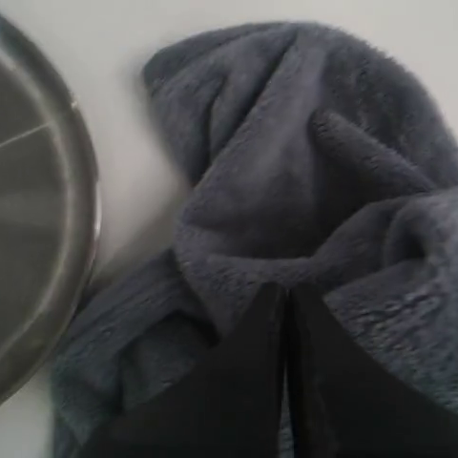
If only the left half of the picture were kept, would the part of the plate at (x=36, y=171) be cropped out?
no

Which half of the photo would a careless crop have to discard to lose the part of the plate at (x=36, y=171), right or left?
left

